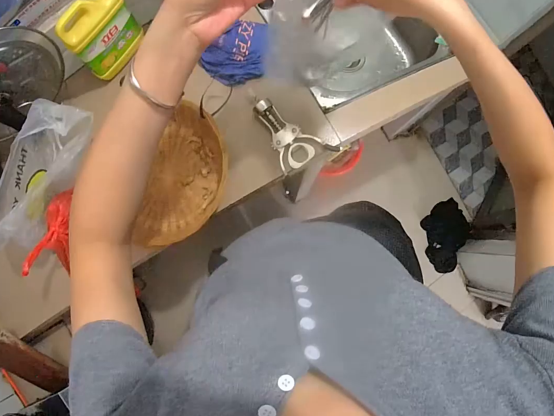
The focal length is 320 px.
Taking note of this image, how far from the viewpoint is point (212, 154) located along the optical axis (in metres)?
0.598

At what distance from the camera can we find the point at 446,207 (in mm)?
1366

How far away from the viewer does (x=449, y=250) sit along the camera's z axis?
1333mm

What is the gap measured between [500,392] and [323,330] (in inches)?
5.28

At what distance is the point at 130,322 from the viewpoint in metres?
0.261

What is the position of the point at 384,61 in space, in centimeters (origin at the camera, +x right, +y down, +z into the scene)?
(29.3, -41.7, 80.1)

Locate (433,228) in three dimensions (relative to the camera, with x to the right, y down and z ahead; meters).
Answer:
(0.719, 0.103, 1.351)

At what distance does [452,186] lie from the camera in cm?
136.0

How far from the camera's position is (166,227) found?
0.586 m

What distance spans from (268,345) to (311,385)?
0.134 feet

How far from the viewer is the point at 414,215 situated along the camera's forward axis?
53.58 inches

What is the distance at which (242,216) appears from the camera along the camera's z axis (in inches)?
55.69

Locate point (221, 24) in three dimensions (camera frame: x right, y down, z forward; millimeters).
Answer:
(-53, -154, 237)

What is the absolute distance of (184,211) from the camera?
1.930ft
